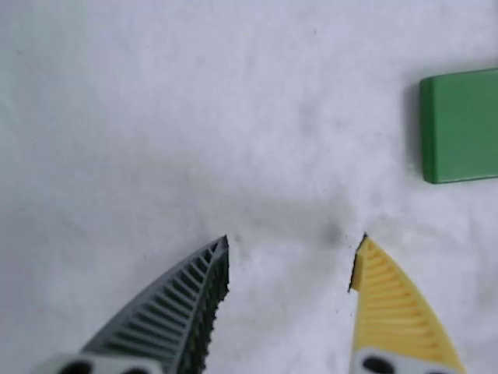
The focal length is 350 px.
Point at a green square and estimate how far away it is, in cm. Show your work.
Position in the image: (459, 127)
Edges: (458, 72), (458, 181)
Apparent size = 181 - 72 = 109 px
Physical size ≈ 3.5 cm
Depth = focal length · physical size / apparent size = 350 · 3.5 / 109 = 11.2 cm
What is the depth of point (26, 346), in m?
0.15
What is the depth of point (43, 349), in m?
0.15
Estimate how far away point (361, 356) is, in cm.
7.6
